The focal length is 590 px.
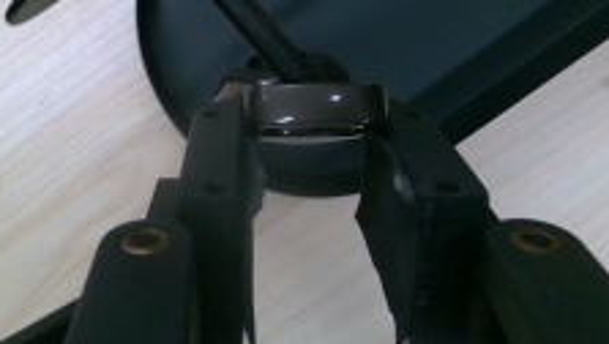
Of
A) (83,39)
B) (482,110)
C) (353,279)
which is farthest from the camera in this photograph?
(353,279)

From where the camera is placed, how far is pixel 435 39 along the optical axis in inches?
10.60

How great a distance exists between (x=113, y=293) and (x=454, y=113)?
0.236 metres

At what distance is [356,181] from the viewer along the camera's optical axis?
0.281 metres

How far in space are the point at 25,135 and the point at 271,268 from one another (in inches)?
5.21

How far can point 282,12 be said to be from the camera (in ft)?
0.844

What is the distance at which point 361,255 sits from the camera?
0.972ft

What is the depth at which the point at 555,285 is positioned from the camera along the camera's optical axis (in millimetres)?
66

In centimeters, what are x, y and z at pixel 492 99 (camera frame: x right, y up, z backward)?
(8.5, 3.3, -27.4)

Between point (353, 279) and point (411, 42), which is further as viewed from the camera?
point (353, 279)

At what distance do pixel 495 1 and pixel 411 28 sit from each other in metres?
0.040

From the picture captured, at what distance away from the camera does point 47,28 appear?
24.9cm

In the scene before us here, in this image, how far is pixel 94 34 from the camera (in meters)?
0.252

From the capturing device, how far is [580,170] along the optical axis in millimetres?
297

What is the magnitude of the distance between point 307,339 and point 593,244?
148mm

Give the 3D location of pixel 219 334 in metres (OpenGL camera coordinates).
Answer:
(-0.011, -0.021, -0.079)

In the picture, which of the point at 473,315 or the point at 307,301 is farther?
the point at 307,301
